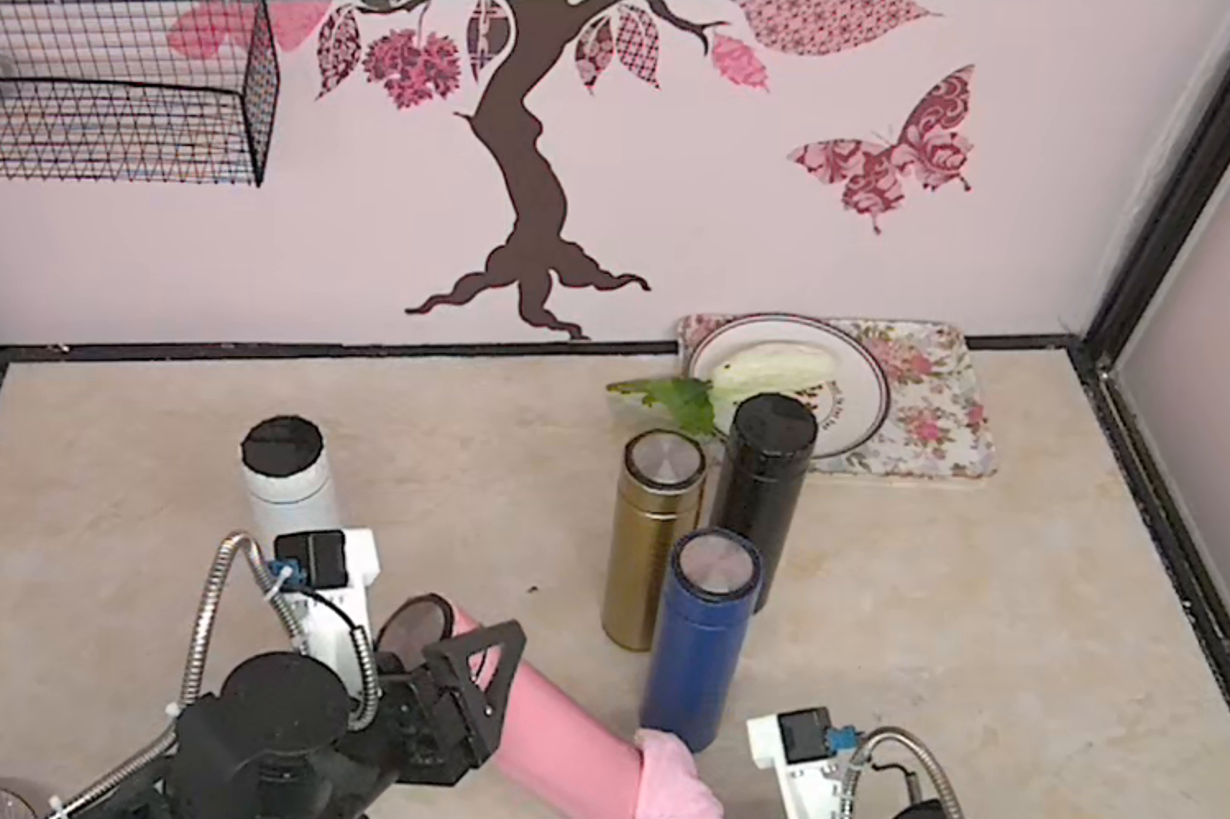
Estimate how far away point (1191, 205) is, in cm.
110.9
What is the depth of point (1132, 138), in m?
1.131
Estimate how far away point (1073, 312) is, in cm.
125.6
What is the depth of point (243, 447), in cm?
86.7
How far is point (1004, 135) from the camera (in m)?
1.125
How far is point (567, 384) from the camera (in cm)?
120.5
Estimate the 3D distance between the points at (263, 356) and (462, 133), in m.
0.331
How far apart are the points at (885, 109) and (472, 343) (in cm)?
46.0
